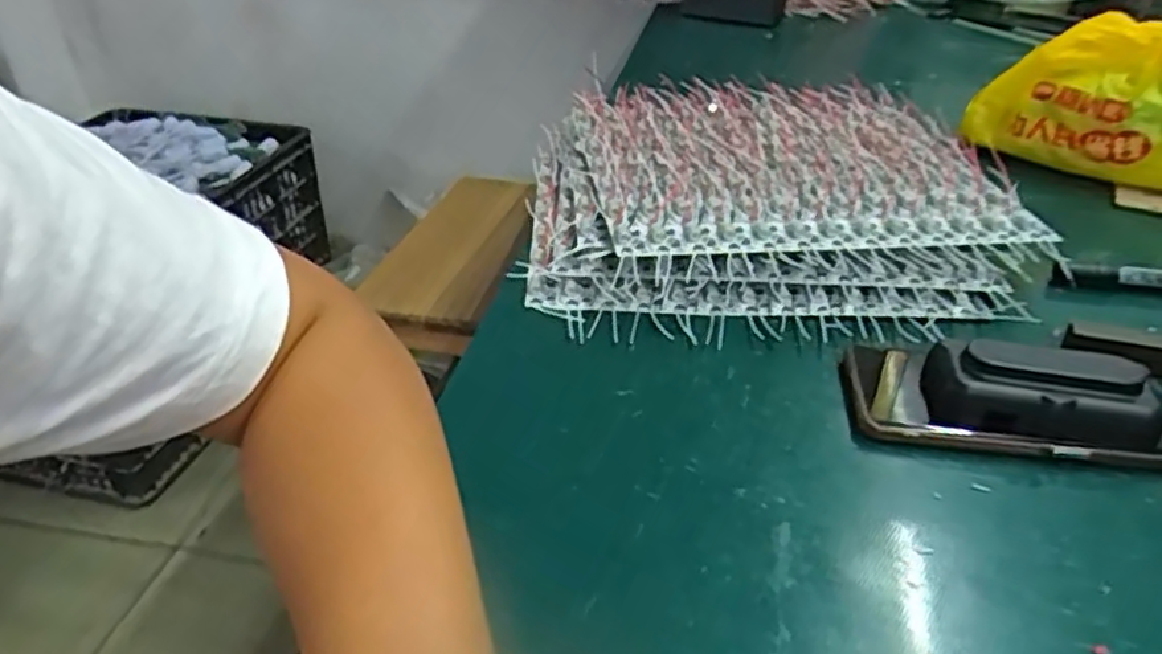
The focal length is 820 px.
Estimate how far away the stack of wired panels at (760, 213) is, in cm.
62.4
